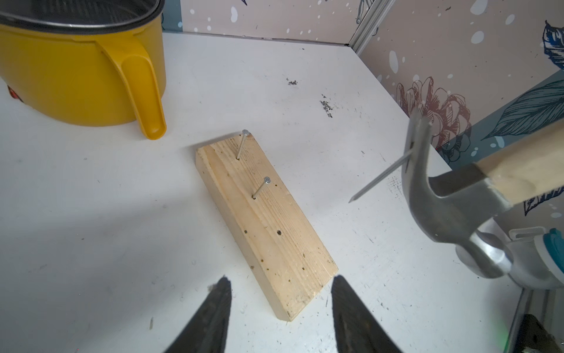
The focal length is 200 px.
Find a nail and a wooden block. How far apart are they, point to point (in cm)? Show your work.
Nail: at (245, 134), depth ~ 26.6 cm
Wooden block: at (290, 262), depth ~ 21.6 cm
Difference across the image ~ 15.1 cm
Depth difference = 26.6 - 21.6 = 5.0 cm
Distance = sqrt(difference across the image**2 + depth difference**2) = sqrt(15.1**2 + 5.0**2) = 15.9 cm
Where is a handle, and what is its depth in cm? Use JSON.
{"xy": [124, 49], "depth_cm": 17.2}
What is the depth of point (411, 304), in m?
0.289
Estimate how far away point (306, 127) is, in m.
0.393
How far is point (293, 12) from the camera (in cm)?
52.1
